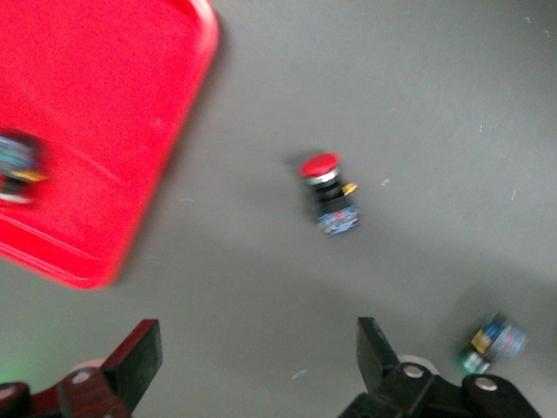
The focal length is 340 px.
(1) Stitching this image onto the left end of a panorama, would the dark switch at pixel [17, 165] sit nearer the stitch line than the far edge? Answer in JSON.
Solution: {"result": "no"}
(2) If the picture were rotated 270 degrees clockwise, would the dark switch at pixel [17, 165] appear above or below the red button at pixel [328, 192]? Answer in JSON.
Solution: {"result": "below"}
